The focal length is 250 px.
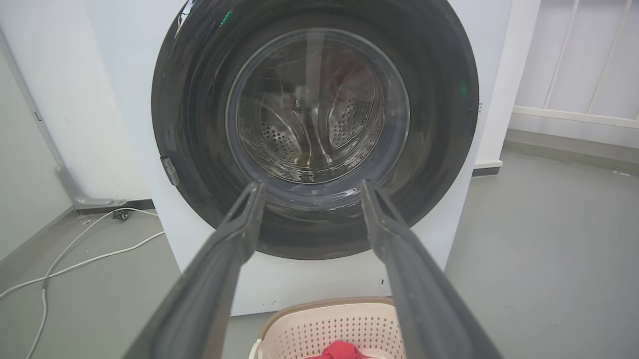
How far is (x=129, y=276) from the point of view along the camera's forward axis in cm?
76.7

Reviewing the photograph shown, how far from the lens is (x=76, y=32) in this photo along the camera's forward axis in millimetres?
772

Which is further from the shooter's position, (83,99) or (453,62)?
(83,99)

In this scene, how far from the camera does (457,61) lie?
0.340 m

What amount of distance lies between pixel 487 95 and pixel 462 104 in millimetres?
87

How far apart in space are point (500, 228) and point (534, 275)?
8.44 inches

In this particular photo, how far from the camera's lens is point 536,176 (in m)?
1.190

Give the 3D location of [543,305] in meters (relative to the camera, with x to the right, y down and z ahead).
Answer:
(0.593, 0.348, 0.608)

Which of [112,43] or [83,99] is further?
[83,99]

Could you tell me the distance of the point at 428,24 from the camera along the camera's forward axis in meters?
0.317

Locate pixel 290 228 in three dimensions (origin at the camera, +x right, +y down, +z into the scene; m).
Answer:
(-0.052, 0.105, 0.465)

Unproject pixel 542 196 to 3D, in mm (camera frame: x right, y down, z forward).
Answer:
(994, 102, 1043)

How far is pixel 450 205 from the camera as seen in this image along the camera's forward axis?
0.510m

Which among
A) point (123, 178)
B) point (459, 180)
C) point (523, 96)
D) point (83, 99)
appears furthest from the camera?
point (523, 96)

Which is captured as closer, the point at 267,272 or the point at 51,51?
the point at 267,272

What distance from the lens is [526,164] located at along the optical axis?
1.311m

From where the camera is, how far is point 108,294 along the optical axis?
27.80 inches

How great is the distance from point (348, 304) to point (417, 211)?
23.7 centimetres

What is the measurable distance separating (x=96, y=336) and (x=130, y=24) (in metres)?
0.750

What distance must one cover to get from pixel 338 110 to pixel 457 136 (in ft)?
0.668

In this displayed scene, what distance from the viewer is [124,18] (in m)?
0.310

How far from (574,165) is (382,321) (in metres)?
1.547

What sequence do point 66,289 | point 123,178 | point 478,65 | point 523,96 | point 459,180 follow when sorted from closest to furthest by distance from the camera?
point 478,65 < point 459,180 < point 66,289 < point 123,178 < point 523,96
